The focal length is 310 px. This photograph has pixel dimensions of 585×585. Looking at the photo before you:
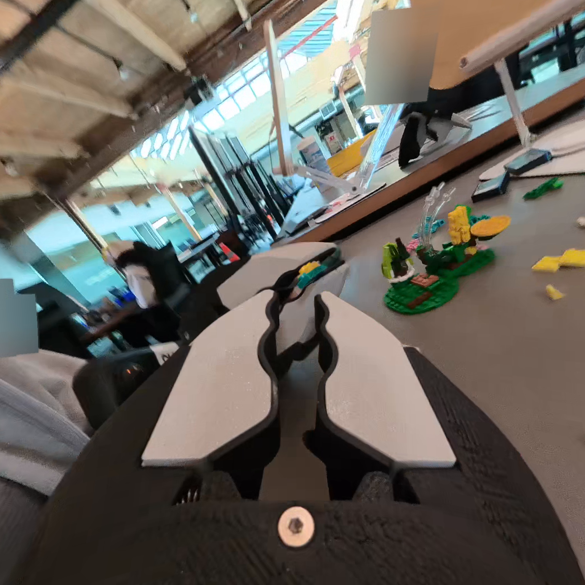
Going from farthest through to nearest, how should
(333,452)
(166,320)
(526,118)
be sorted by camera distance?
1. (166,320)
2. (526,118)
3. (333,452)

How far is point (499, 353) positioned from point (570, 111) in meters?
0.661

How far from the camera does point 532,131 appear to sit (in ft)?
1.947

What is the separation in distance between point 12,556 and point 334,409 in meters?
0.229

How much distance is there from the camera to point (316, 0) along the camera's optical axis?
5.203 meters

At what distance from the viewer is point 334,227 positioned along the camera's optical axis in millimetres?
658

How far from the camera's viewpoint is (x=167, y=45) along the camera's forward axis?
4693mm

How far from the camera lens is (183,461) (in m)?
0.061

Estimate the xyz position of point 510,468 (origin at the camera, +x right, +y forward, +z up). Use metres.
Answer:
(0.044, 0.059, -0.036)

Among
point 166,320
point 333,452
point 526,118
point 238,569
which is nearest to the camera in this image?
point 238,569

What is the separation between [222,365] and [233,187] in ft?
3.760

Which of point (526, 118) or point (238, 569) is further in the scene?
point (526, 118)

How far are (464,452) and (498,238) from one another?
0.327 m

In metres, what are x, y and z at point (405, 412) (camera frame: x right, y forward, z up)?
(0.027, 0.071, -0.029)

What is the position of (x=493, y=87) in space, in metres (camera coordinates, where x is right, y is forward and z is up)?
(0.876, 1.397, 0.882)

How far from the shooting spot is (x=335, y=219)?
0.653 metres

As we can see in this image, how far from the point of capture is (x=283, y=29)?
5.305 metres

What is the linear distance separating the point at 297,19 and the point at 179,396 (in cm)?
674.3

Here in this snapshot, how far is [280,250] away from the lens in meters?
0.191

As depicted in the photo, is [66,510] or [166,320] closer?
[66,510]

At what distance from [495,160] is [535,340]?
1.671ft

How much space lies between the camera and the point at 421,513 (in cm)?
4.8
